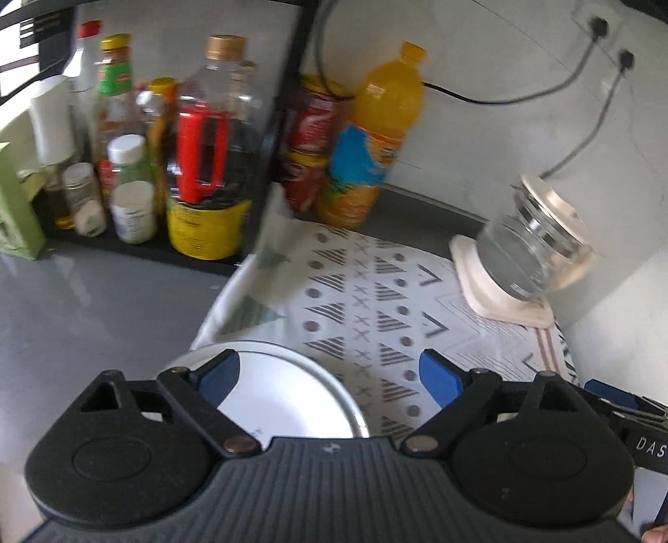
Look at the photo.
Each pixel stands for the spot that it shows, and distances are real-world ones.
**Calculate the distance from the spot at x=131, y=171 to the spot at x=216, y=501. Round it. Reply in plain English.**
distance from the spot at x=131, y=171 to the spot at x=216, y=501 is roughly 0.34 meters

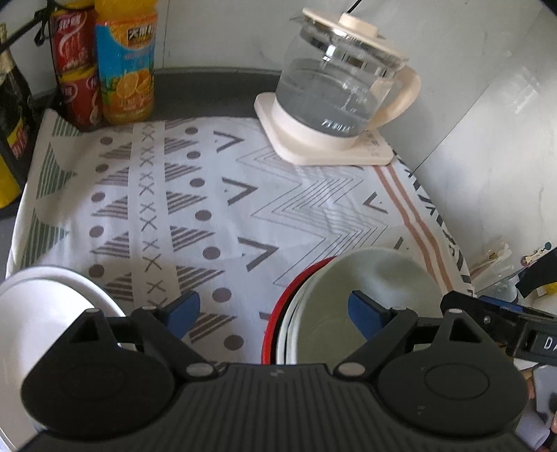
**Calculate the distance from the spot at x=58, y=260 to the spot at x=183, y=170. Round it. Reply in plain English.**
distance from the spot at x=58, y=260 to the spot at x=183, y=170 is roughly 0.18 meters

